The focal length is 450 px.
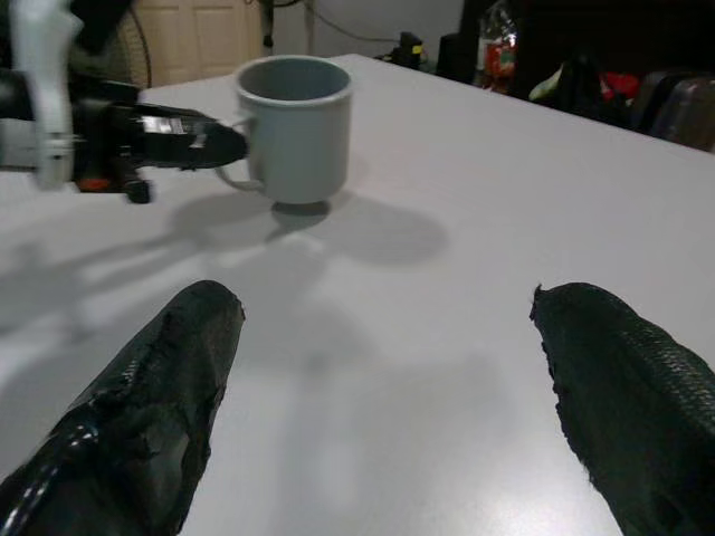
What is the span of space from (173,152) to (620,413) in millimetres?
251

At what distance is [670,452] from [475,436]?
17.3 centimetres

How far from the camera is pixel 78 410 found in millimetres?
59

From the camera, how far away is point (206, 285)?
9.3 cm

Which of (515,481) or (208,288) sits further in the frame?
(515,481)

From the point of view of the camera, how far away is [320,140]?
1.043 ft

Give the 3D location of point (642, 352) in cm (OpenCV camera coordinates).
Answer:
(4.4, 1.4, 6.9)

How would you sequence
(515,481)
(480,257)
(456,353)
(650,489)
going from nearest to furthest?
1. (650,489)
2. (515,481)
3. (456,353)
4. (480,257)

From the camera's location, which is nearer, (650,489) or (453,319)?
(650,489)

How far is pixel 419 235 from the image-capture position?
35.9 centimetres

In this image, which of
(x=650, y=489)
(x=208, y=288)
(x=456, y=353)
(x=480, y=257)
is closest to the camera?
(x=650, y=489)

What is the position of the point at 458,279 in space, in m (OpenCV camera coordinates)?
(0.071, 0.012, 0.315)

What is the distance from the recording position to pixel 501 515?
197 millimetres

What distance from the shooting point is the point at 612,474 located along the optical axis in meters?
0.07

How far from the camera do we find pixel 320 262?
1.085 feet

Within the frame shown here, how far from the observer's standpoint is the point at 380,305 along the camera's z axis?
0.29m

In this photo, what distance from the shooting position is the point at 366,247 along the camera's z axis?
34.7 centimetres

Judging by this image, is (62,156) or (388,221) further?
(388,221)

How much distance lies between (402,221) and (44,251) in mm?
271

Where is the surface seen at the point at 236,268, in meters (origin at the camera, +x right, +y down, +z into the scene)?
(-0.086, 0.004, 0.324)

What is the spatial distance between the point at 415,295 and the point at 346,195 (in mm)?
139

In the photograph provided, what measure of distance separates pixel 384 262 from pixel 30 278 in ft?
0.80
